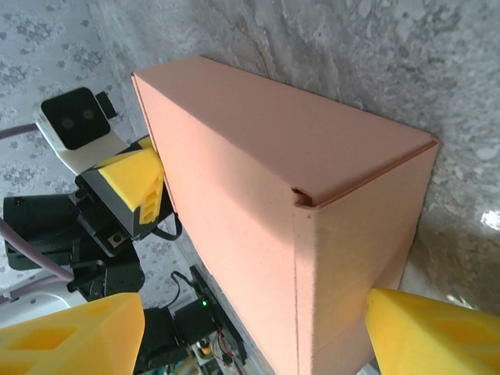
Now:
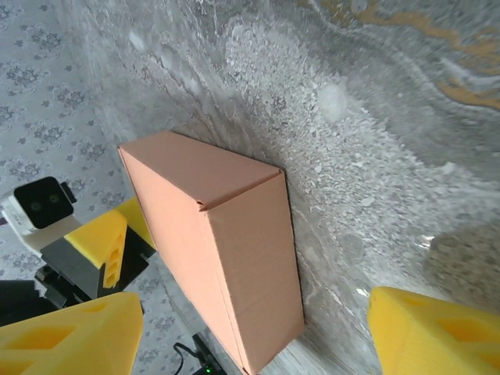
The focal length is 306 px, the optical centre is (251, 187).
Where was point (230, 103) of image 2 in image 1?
[314, 12]
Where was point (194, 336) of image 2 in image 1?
[191, 267]
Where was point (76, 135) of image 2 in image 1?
[67, 36]
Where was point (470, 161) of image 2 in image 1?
out of view
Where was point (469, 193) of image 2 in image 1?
out of view
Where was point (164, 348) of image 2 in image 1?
[159, 270]
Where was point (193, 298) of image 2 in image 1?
[211, 266]
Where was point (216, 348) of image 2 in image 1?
[215, 285]
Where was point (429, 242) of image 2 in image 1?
out of view
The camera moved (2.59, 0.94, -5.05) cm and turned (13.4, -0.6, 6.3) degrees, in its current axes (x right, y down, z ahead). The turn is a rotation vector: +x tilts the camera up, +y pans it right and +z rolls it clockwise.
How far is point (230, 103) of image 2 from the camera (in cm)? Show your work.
Match in image 1: (314, 12)
Lens distortion: small
With the camera's turn undone = (314, 12) rotated by (-13.4, 0.6, -6.3) degrees = (297, 92)
Shift in x = 297 − 230 = 67 px
Pixels from centre = 297 − 251 = 46 px
Depth = (focal length × move right − pixels from centre × move ahead) ÷ shift = (306 × 2.59 − 46 × (-5.05)) ÷ 67 = (792.54 − (-232.3)) ÷ 67 = 1024.84 ÷ 67 = 15.3 cm
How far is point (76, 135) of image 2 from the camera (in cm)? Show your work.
Match in image 1: (67, 36)
Lens distortion: small
With the camera's turn undone = (67, 36) rotated by (-13.4, 0.6, -6.3) degrees = (74, 136)
Shift in x = 74 − 76 = -2 px, too small to triangulate
Estimated depth ≈ 63.9 cm
